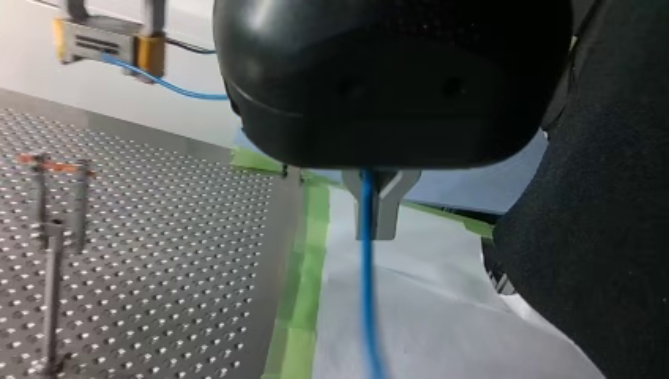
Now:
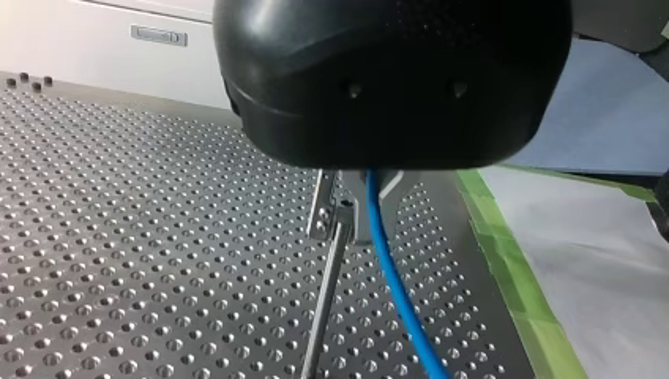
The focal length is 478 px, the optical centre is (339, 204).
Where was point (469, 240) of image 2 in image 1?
[278, 257]
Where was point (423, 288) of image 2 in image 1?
[208, 294]
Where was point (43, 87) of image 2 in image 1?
out of view
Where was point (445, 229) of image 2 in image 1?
[263, 245]
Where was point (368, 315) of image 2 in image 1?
[141, 312]
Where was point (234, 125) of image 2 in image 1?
[109, 132]
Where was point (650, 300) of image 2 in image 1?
[425, 321]
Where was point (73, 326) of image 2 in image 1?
out of view
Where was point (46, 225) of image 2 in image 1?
out of view
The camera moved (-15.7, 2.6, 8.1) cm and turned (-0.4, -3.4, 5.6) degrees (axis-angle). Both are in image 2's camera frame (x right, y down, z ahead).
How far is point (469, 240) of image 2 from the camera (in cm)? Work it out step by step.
Same point in image 1: (278, 257)
Lens distortion: small
Without the rotation = (278, 257) rotated by (0.4, 3.4, -5.6) degrees = (312, 258)
Parallax in x = 312 - 469 = -157 px
Pixels from centre = 312 - 339 = -27 px
Depth = (focal length * move right - pixels from centre * move ahead) / parallax = (478 * (-15.7) - (-27) * 8.1) / (-157) = (-7504.6 - (-218.7)) / (-157) = -7285.9 / (-157) = 46.4 cm
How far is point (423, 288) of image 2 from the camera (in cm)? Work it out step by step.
Same point in image 1: (208, 294)
Lens distortion: small
Without the rotation = (208, 294) rotated by (0.4, 3.4, -5.6) degrees = (247, 300)
Parallax in x = 247 - 423 = -176 px
Pixels from centre = 247 - 339 = -92 px
Depth = (focal length * move right - pixels from centre * move ahead) / parallax = (478 * (-15.7) - (-92) * 8.1) / (-176) = (-7504.6 - (-745.2)) / (-176) = -6759.4 / (-176) = 38.4 cm
